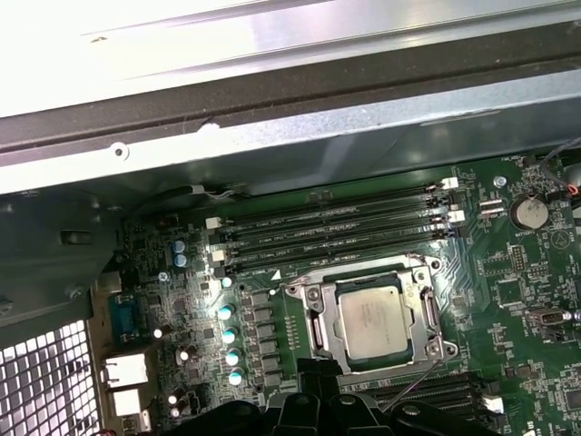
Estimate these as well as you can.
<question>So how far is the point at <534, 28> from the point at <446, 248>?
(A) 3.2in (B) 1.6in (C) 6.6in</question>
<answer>(C)</answer>
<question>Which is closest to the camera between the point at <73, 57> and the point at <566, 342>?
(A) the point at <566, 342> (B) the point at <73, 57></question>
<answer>(A)</answer>
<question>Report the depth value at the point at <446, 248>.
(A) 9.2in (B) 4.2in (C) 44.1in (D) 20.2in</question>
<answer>(A)</answer>
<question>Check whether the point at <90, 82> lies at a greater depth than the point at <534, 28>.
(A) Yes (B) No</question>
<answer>(A)</answer>
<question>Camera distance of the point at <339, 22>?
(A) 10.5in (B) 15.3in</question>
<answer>(A)</answer>
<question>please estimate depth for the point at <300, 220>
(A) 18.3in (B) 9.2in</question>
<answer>(B)</answer>
